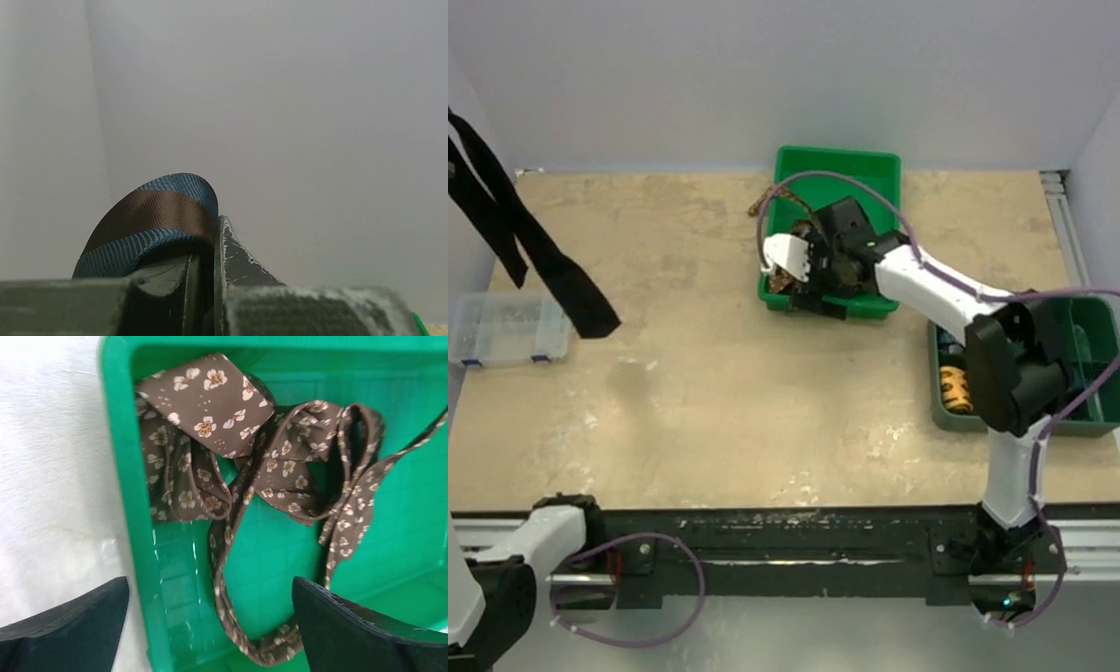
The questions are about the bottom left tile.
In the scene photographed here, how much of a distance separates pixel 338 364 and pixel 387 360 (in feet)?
0.118

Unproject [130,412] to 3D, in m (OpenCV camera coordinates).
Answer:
(-0.038, -0.037, 0.123)

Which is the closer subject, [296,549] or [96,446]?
[96,446]

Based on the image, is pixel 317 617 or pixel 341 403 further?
pixel 341 403

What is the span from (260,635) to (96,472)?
191 mm

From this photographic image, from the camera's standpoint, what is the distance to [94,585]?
0.196m

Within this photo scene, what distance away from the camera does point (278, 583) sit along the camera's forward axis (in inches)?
10.19

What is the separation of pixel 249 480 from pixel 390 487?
0.596 feet

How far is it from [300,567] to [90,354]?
222 mm

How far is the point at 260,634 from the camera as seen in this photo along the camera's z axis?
0.264 metres

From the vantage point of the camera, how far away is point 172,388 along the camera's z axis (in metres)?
0.137

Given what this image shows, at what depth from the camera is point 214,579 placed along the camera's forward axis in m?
0.209

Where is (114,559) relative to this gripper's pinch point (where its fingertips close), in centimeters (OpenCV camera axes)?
(-6.6, -0.2, 5.2)

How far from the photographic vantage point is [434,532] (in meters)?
0.344

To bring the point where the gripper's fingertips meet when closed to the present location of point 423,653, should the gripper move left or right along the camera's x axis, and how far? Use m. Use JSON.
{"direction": "right", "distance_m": 0.043}

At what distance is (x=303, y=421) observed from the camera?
197mm

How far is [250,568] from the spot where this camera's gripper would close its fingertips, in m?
0.103

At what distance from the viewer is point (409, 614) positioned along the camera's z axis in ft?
0.979

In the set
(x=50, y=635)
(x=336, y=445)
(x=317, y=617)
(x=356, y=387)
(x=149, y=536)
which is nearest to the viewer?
(x=50, y=635)

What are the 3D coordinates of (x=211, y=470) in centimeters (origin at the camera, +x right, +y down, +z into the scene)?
(-0.7, -1.9, 17.0)

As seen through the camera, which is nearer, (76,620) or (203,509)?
(76,620)

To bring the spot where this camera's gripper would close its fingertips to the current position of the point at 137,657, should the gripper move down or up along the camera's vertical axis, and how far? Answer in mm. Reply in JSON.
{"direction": "down", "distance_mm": 77}

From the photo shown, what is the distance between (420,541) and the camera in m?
0.338

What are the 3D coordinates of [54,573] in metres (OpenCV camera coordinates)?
(-0.105, 0.043, 0.184)

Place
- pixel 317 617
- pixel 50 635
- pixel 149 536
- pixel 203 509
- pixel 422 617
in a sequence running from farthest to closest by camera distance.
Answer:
pixel 422 617, pixel 203 509, pixel 149 536, pixel 317 617, pixel 50 635

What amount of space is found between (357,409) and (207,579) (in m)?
0.161

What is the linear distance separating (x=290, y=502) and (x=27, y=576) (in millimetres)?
180
